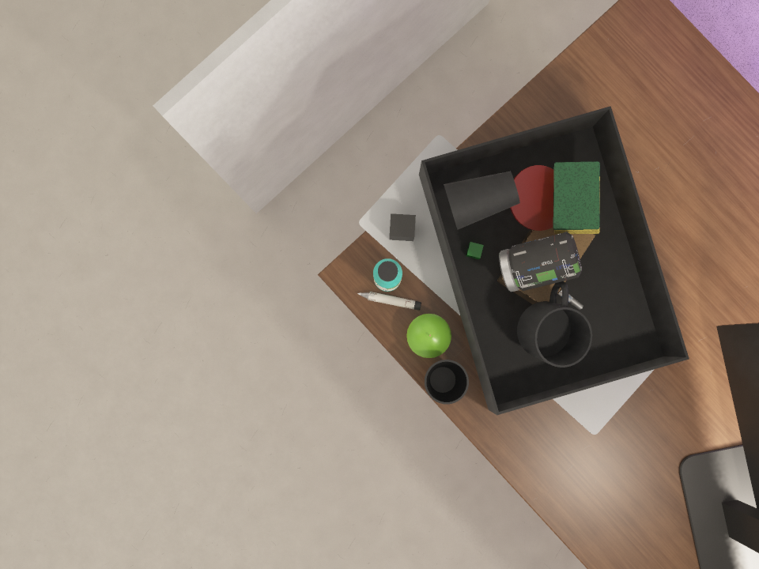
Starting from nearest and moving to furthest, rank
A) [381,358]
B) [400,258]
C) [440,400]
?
[440,400] → [400,258] → [381,358]

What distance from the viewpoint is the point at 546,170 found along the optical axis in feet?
4.951

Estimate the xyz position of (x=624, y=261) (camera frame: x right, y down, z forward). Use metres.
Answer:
(0.398, -0.037, 1.580)

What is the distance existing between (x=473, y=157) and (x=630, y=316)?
361 millimetres

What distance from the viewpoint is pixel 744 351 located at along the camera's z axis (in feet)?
4.570

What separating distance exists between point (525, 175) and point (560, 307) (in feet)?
0.714

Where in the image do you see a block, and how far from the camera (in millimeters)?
[402, 227], 1535 millimeters

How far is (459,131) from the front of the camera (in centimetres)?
236.7

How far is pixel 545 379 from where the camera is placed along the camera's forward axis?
1568 mm

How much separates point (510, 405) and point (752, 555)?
0.462m

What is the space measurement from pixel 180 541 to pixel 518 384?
3.643ft

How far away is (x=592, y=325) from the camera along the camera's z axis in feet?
5.162

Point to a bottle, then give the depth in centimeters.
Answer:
[387,274], 144.2 centimeters

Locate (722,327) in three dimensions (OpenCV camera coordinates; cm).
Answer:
(51.7, 6.5, 146.4)

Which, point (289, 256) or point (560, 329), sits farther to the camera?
point (289, 256)

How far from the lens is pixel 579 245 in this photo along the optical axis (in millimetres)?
1521

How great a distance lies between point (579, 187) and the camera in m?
1.468

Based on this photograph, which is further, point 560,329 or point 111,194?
point 111,194

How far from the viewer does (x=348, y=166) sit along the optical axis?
2.363 metres
